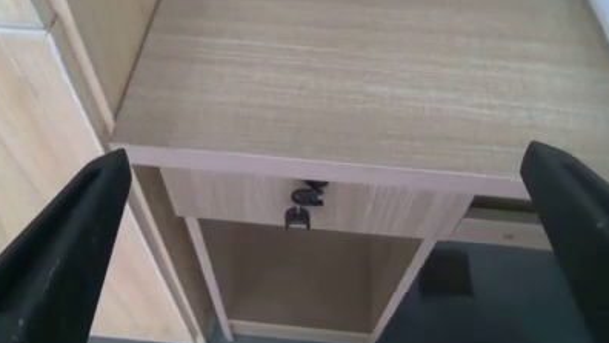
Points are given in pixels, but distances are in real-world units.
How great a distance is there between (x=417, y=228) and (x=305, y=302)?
1.569 feet

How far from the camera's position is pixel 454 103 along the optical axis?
44.5 centimetres

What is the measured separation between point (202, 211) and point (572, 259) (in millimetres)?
434

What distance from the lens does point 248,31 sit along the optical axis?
477mm

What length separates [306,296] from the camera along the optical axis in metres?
0.944

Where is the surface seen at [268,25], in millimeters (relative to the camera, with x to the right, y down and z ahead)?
(-37, -142, 483)

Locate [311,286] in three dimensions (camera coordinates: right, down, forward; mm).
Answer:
(9, 222, 954)

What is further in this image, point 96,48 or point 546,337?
point 546,337

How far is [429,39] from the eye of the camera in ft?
1.603

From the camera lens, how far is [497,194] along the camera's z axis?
1.392 ft

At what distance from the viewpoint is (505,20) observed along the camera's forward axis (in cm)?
51.1

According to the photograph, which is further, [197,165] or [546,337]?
[546,337]

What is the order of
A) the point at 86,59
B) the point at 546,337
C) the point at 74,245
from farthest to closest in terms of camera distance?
the point at 546,337 > the point at 86,59 > the point at 74,245

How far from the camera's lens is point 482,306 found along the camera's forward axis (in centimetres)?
108.2

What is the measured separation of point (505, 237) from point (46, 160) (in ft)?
1.492

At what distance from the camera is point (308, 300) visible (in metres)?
0.940

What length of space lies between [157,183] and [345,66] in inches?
8.68
